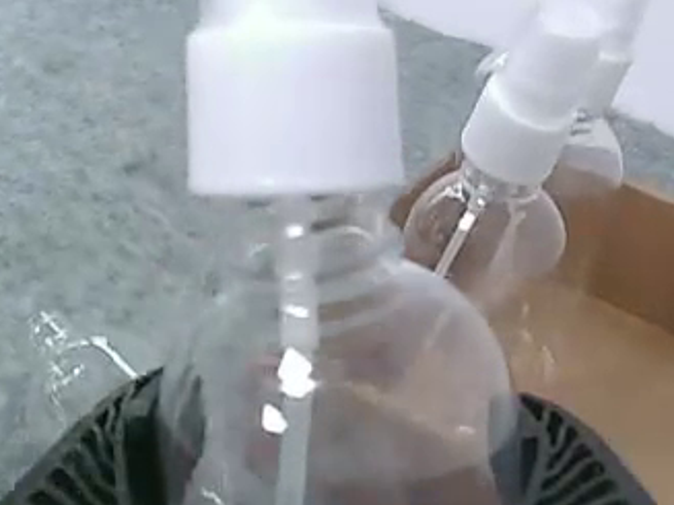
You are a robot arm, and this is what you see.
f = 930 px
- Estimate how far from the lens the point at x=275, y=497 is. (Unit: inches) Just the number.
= 4.1
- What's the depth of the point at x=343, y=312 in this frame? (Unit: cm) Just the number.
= 10.0
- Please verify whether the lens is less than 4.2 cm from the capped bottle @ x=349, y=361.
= No
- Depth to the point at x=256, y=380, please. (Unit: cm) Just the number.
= 10.2
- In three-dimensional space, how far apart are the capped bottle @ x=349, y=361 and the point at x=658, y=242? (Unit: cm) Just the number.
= 28.9
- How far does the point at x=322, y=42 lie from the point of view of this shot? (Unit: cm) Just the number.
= 8.9
